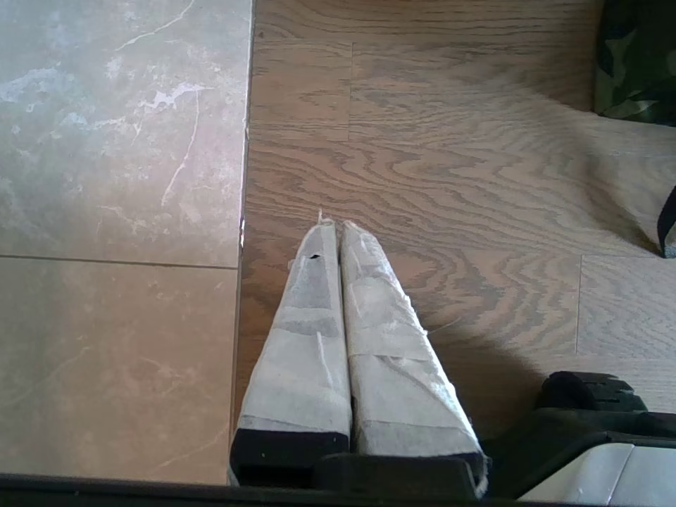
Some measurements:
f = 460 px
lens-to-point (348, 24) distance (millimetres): 590
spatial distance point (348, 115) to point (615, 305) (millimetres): 420
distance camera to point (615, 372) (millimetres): 614
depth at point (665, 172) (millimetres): 622
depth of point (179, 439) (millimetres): 554
